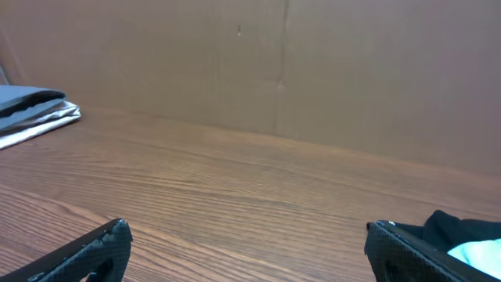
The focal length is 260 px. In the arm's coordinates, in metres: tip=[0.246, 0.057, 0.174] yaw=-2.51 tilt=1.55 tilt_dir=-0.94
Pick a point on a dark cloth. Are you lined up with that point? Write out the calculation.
Dark cloth: pixel (446, 232)
Going straight down, the gripper lands: below the picture
Error right in the picture: about 0.276 m
Error up in the picture: about 0.181 m
Picture right, in the arm's axes = (cos(yaw), sin(yaw)) = (cos(-2.51), sin(-2.51)) = (-0.807, -0.590)
Picture up, in the arm's axes = (-sin(yaw), cos(yaw)) = (0.590, -0.807)
Move = error right * picture right + error up * picture up = 0.276 * (-0.807, -0.590) + 0.181 * (0.590, -0.807) = (-0.116, -0.309) m
New position = tip + move = (0.246, 0.057) + (-0.116, -0.309) = (0.130, -0.252) m
Length of the move = sqrt((-0.116)^2 + (-0.309)^2) = 0.330 m
Lined up (within 0.02 m)? 0.330 >= 0.02, so no
